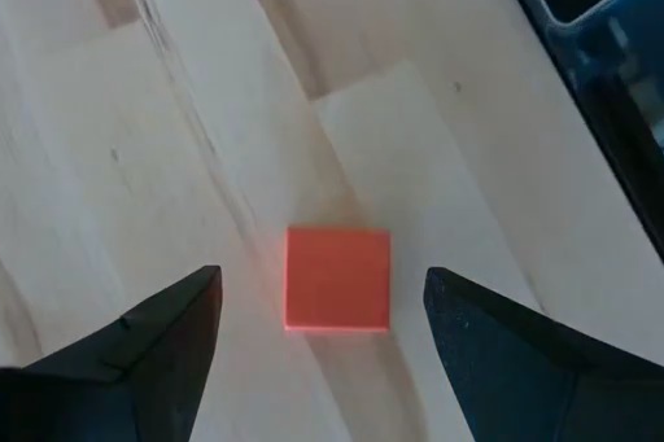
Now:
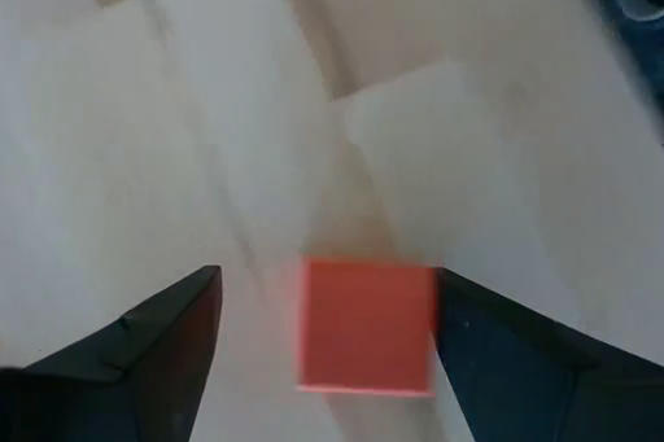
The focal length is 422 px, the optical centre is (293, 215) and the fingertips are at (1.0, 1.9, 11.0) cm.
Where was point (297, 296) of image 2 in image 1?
[282, 261]
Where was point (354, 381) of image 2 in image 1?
[329, 322]
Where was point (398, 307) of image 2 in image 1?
[362, 261]
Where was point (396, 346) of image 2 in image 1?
[361, 291]
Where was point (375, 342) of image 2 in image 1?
[344, 289]
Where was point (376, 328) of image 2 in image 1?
[344, 278]
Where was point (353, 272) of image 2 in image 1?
[323, 234]
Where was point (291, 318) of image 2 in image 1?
[278, 279]
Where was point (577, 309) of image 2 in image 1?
[517, 268]
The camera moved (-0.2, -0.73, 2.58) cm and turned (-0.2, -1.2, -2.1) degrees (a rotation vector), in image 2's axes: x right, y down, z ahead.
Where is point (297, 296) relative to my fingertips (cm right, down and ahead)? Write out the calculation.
Match in image 1: (282, 261)
Lens distortion: small
Corrected for the turn = (282, 261) rotated by (0.2, 1.2, 2.1) degrees = (289, 259)
Disparity in y = 259 − 296 = -37 px
Pixels from centre = 259 − 215 = 44 px
Depth = (focal length × move down − pixels from centre × move ahead) / disparity = (422 × (-0.73) − 44 × 2.58) / (-37) = (-308.06 − 113.52) / (-37) = -421.58 / (-37) = 11.4 cm
Right of the camera = (x − centre x) × depth / focal length = (297 − 293) × 11.4 / 422 = 0.1 cm
Down from the camera = (y − centre y) × depth / focal length = (296 − 215) × 11.4 / 422 = 2.2 cm
From the fingertips = (right, down, depth) − fingertips = (0.1, 2.2, 11.4) − (1.0, 1.9, 11.0) = (-0.9, 0.3, 0.4) cm
Would closing now pinch that exact spot? yes
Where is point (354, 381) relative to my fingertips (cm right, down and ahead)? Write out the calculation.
Match in image 1: (329, 322)
Lens distortion: small
Corrected for the turn = (329, 322) rotated by (0.2, 1.2, 2.1) degrees = (334, 322)
Disparity in y = 322 − 381 = -59 px
Pixels from centre = 322 − 215 = 107 px
Depth = (focal length × move down − pixels from centre × move ahead) / disparity = (422 × (-0.73) − 107 × 2.58) / (-59) = (-308.06 − 276.06) / (-59) = -584.12 / (-59) = 9.9 cm
Right of the camera = (x − centre x) × depth / focal length = (354 − 293) × 9.9 / 422 = 1.4 cm
Down from the camera = (y − centre y) × depth / focal length = (381 − 215) × 9.9 / 422 = 3.9 cm
From the fingertips = (right, down, depth) − fingertips = (1.4, 3.9, 9.9) − (1.0, 1.9, 11.0) = (0.4, 2.0, -1.1) cm
Would closing now pinch that exact spot? maybe
